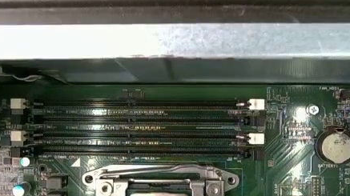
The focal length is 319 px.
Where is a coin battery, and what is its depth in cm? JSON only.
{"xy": [335, 146], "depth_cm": 19.9}
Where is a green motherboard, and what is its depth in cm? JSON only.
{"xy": [291, 190], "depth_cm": 20.6}
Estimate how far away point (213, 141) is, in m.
0.207
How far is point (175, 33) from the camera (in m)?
0.060
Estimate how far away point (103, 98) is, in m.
0.211
